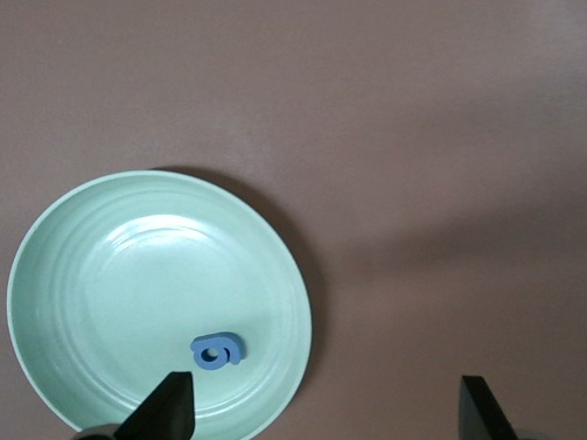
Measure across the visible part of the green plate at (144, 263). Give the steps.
True span ≈ 19.6 cm
Edge pixels: (12, 269), (308, 351)
Span in pixels = √((308 - 12)² + (351 - 269)²) = 307 px
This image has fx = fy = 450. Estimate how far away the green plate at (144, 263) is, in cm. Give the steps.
Depth = focal length · true span / span in pixels = 450 · 19.6 / 307 = 28.7 cm
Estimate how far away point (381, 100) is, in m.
0.293
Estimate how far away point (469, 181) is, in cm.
30.1
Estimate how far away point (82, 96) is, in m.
0.295
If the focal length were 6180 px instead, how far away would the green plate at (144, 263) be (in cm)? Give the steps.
Depth = focal length · true span / span in pixels = 6180 · 19.6 / 307 = 394.6 cm
